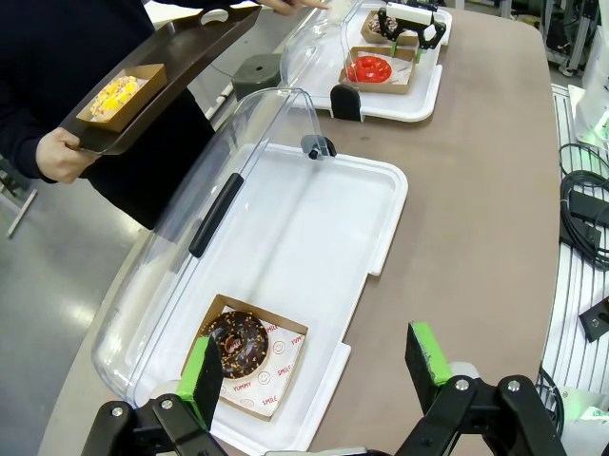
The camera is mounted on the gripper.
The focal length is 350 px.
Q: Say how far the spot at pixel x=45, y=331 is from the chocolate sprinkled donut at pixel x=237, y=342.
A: 1.966 m.
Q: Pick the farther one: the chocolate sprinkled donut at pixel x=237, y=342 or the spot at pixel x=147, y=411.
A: The chocolate sprinkled donut at pixel x=237, y=342.
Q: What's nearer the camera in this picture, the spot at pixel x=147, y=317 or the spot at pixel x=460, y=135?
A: The spot at pixel x=147, y=317.
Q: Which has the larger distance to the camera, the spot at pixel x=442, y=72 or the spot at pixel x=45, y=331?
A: The spot at pixel x=45, y=331.
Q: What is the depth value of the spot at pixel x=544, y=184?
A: 0.466 m.
